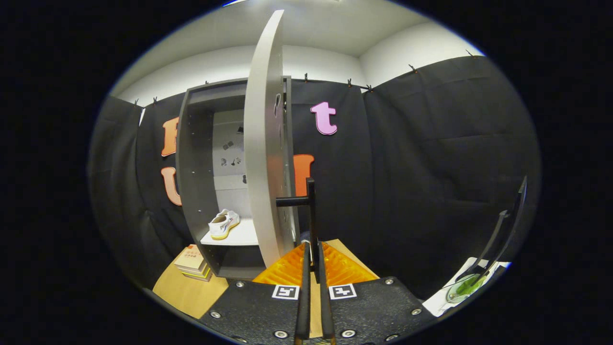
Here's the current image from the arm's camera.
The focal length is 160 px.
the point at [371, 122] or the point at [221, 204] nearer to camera From the camera's viewpoint, the closer of the point at [371, 122] and the point at [221, 204] is the point at [221, 204].
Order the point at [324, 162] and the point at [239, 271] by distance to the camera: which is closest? Measured from the camera, the closer of the point at [324, 162] and the point at [239, 271] is the point at [239, 271].
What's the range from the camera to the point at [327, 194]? From where the picture was taken, the point at [327, 194] is about 102.1 centimetres away.
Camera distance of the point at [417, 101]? The camera sees the point at [417, 101] at a depth of 66.1 centimetres.
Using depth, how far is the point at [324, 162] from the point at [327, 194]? distance from the point at [324, 162] to the point at [327, 194] is roughly 24.1 centimetres
